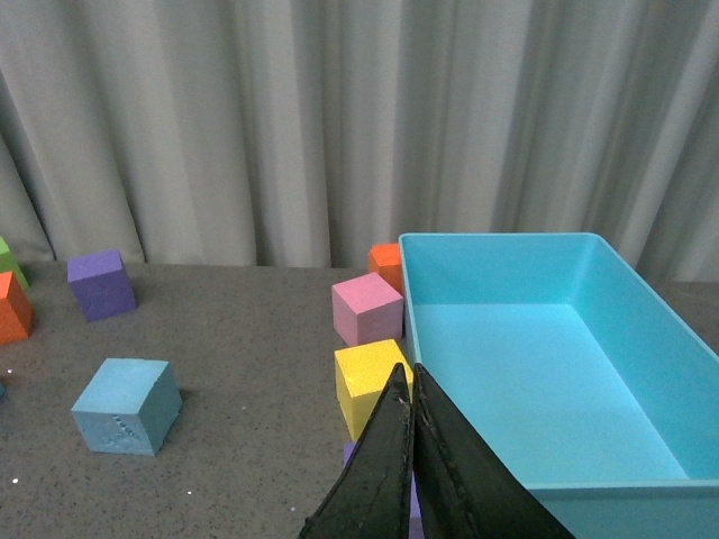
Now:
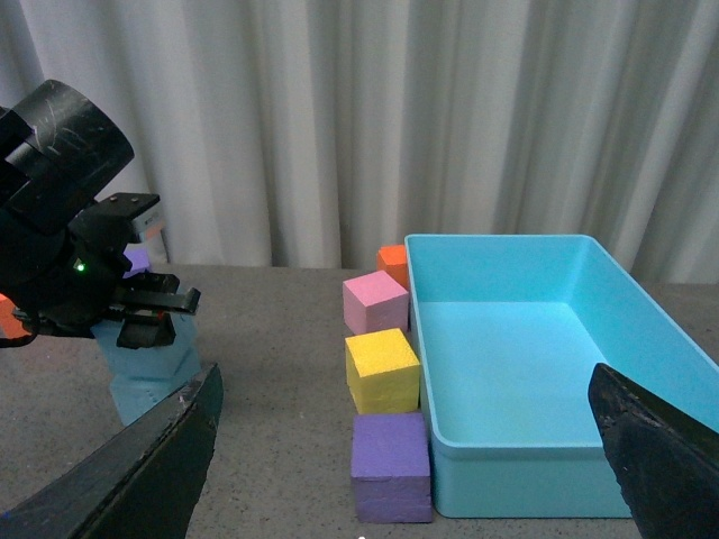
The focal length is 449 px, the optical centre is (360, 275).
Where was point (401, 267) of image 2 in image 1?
[395, 268]
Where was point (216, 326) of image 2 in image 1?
[195, 334]
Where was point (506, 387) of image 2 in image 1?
[508, 401]
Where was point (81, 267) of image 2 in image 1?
moved
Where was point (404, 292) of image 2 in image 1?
[398, 297]
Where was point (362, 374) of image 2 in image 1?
[353, 394]
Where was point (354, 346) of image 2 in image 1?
[344, 360]
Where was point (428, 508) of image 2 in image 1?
out of view
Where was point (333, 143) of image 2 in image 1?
[320, 134]
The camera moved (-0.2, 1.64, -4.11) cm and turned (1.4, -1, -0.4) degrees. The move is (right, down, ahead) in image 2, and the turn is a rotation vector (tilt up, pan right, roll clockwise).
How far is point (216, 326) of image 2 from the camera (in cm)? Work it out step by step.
Match in image 1: (195, 334)
Lens distortion: small
Without the rotation = (195, 334) rotated by (-1.4, 1, 0.4) degrees = (203, 344)
Shift in y = 344 - 326 = 18 px
Pixels from centre = 344 - 275 = 69 px
Depth = (focal length * move down - pixels from centre * move ahead) / shift = (449 * 1.64 - 69 * (-4.11)) / 18 = (736.36 - (-283.59)) / 18 = 1019.95 / 18 = 56.7 cm
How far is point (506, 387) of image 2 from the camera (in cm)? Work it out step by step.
Match in image 1: (508, 401)
Lens distortion: small
Without the rotation = (508, 401) rotated by (-1.4, 1, 0.4) degrees = (517, 415)
Shift in y = 415 - 387 = 28 px
Pixels from centre = 415 - 275 = 140 px
Depth = (focal length * move down - pixels from centre * move ahead) / shift = (449 * 1.64 - 140 * (-4.11)) / 28 = (736.36 - (-575.4)) / 28 = 1311.76 / 28 = 46.8 cm
